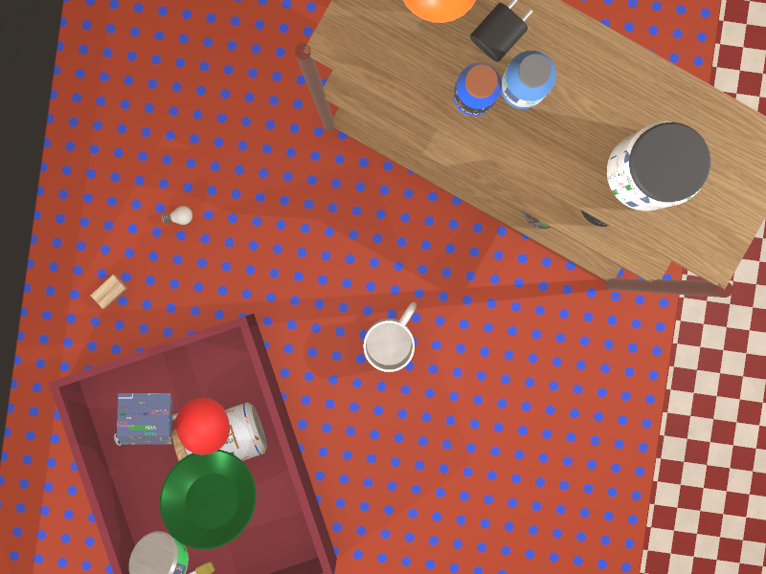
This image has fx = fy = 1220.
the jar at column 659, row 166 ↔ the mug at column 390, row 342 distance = 81 centimetres.
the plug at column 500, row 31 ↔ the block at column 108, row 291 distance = 88 centimetres.
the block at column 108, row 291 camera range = 187 centimetres.
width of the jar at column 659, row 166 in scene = 8 centimetres.
